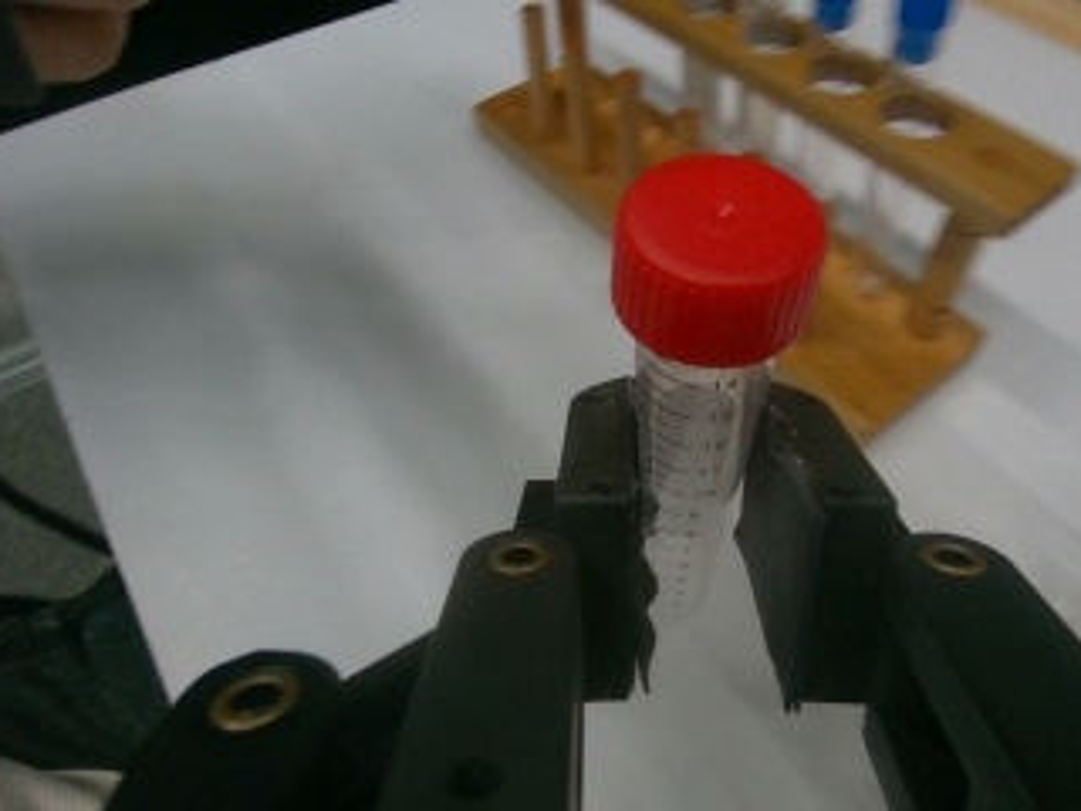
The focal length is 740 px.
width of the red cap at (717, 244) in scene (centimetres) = 1.6
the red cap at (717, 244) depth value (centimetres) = 5.7
